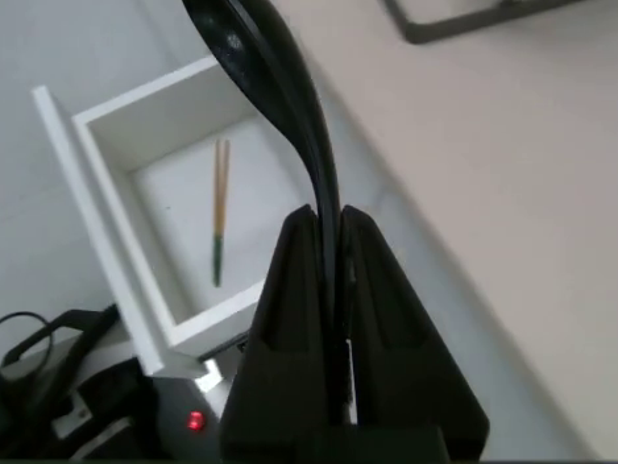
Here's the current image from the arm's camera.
Compare the depth of the spot at pixel (x=54, y=435) and the spot at pixel (x=581, y=30); which is closer to the camera?
Answer: Out of the spot at pixel (x=54, y=435) and the spot at pixel (x=581, y=30), closest to the camera is the spot at pixel (x=581, y=30).
the depth at the spot at pixel (x=604, y=67)?
Answer: From where the picture was taken, the spot at pixel (x=604, y=67) is about 216 millimetres away.
I want to know how far the spot at pixel (x=74, y=42) is from the camera.
Answer: The spot at pixel (x=74, y=42) has a depth from the camera of 1182 millimetres.
Please verify whether the lens is less than 300 millimetres from the spot at pixel (x=117, y=146).
Answer: no
What depth would a depth sensor at the camera report for the spot at pixel (x=140, y=226)?
Answer: The spot at pixel (x=140, y=226) is at a depth of 537 millimetres.
Quick one: depth of the spot at pixel (x=212, y=121)?
Answer: The z-distance from the camera to the spot at pixel (x=212, y=121) is 651 millimetres.
What distance is there between the spot at pixel (x=54, y=435) and the spot at pixel (x=140, y=226)?
Answer: The real-world distance between the spot at pixel (x=54, y=435) and the spot at pixel (x=140, y=226) is approximately 418 millimetres.
How far do you reckon the spot at pixel (x=212, y=121) is from the spot at pixel (x=581, y=30)?
Answer: As the crow flies, the spot at pixel (x=212, y=121) to the spot at pixel (x=581, y=30) is 519 millimetres.
